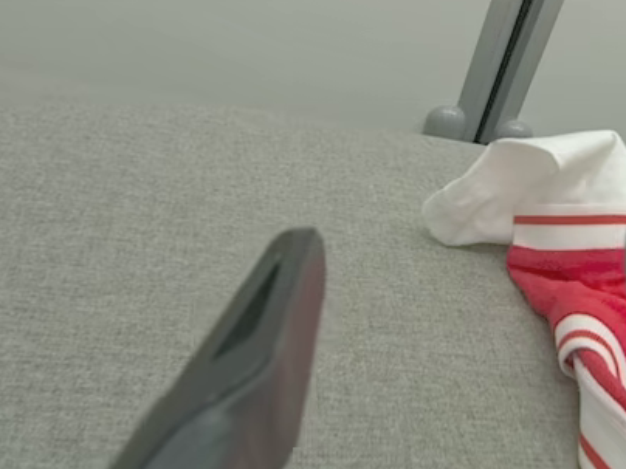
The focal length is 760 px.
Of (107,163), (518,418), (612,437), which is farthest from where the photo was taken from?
(107,163)

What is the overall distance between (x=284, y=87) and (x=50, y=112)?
38.2 centimetres

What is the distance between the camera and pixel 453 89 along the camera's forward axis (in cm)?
71.6

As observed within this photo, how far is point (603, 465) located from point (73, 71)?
616 mm

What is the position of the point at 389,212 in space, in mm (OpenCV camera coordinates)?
(32, -9, 320)

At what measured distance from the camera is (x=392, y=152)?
0.383 meters

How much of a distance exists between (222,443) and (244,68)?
2.147ft

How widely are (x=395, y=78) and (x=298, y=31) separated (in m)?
0.098

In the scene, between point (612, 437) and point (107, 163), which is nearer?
point (612, 437)

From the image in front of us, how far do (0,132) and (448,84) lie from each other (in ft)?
1.536

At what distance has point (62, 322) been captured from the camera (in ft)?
0.786

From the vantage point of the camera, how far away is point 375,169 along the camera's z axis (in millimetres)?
359

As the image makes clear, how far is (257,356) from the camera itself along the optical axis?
0.084 metres

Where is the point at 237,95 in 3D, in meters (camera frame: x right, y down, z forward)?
(-0.065, -0.127, 0.720)

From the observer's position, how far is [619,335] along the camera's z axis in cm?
23.1

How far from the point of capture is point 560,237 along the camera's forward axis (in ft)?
0.880

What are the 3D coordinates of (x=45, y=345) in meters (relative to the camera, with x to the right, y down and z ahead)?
(-0.071, 0.030, 0.231)

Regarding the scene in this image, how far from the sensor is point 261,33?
2.251ft

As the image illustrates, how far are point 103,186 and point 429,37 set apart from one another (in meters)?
0.452

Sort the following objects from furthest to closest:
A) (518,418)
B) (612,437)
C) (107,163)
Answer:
(107,163) > (518,418) > (612,437)

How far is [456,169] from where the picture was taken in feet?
1.233
